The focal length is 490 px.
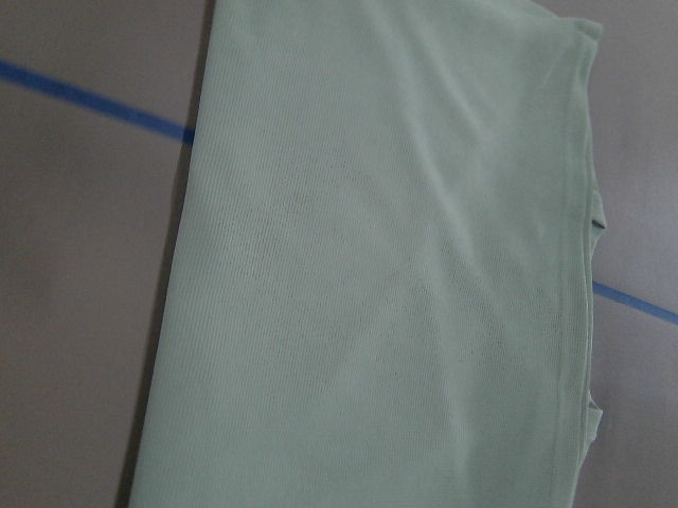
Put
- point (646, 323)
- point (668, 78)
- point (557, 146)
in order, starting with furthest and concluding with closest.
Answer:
1. point (668, 78)
2. point (646, 323)
3. point (557, 146)

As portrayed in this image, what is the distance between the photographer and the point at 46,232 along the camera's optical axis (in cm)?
24.2

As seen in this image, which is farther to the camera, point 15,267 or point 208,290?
point 208,290

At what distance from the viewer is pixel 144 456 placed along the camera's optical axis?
25.5cm

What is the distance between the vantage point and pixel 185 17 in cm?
28.4

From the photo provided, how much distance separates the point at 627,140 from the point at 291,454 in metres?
0.42

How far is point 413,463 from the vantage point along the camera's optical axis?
0.33 m

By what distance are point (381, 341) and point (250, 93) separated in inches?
6.91

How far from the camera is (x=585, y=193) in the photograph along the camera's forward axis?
429 millimetres

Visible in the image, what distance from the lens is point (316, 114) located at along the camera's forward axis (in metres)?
0.31

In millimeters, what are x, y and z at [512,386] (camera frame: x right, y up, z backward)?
(129, -97, -368)

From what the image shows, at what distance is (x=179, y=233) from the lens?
0.27 meters

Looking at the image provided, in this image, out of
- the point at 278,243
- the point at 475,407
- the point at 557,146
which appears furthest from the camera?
the point at 557,146

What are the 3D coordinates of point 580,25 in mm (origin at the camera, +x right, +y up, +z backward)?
(220, 211, -448)

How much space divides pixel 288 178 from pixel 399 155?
0.280ft

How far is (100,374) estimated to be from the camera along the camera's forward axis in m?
0.25

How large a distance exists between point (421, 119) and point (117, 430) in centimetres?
27.3

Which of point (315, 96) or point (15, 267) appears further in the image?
point (315, 96)

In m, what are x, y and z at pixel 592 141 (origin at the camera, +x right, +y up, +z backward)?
(0.228, 0.105, -0.444)

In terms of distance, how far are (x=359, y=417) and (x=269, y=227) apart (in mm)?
133

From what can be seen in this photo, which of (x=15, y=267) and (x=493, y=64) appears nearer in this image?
(x=15, y=267)

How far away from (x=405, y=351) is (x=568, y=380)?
159 mm

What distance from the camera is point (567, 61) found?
0.43m
